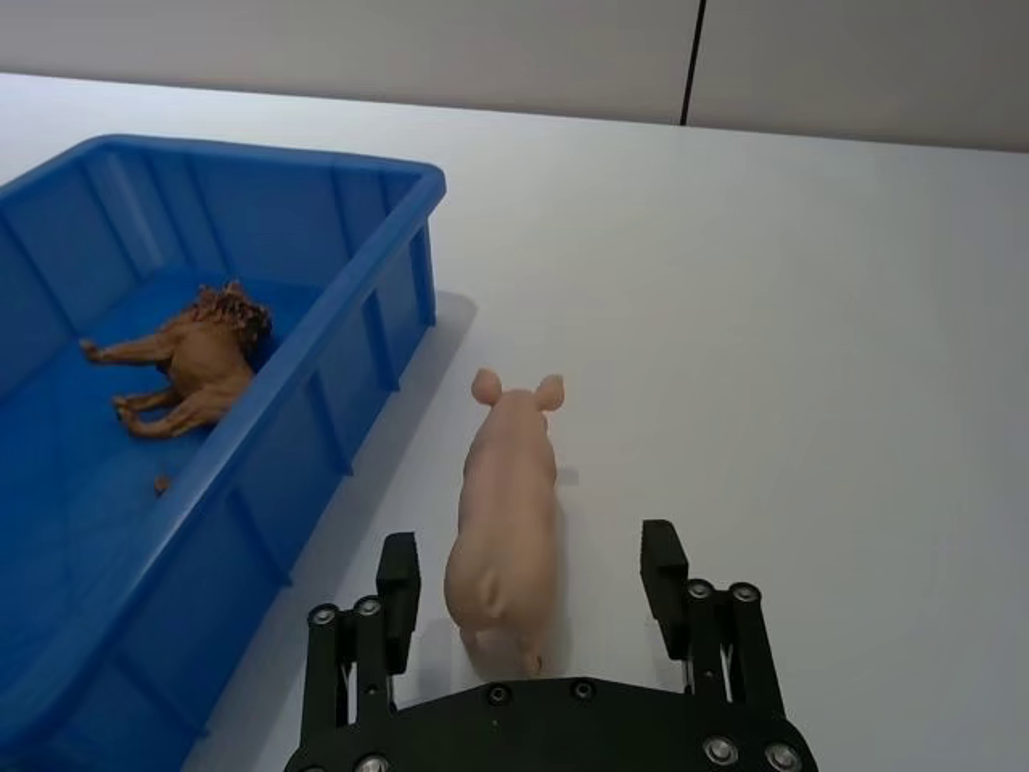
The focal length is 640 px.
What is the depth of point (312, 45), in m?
0.517
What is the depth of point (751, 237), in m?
0.367
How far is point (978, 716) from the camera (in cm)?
17.9
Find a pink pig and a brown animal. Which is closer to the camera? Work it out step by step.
Pink pig: at (502, 566), depth ≈ 15.6 cm
Brown animal: at (201, 346), depth ≈ 25.0 cm
Depths: 15.6 < 25.0
Closer to the camera: pink pig
